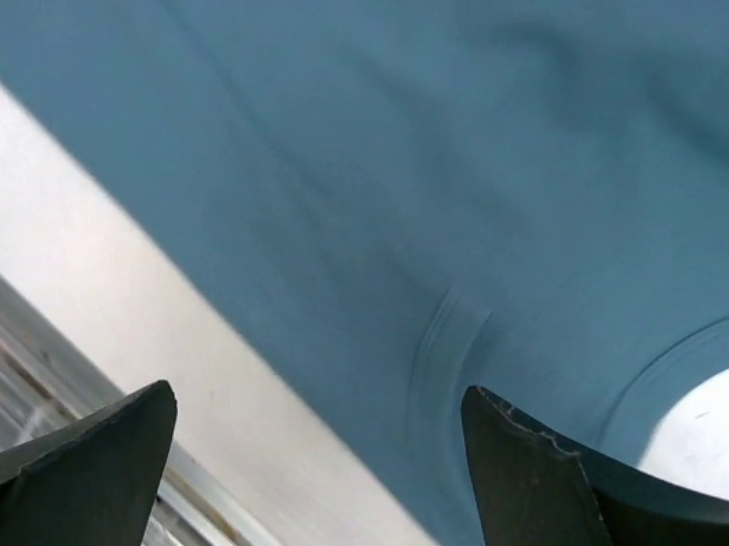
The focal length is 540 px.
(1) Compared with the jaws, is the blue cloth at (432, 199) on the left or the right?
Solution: right
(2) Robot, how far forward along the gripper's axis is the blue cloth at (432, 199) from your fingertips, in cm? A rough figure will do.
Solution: 12 centimeters
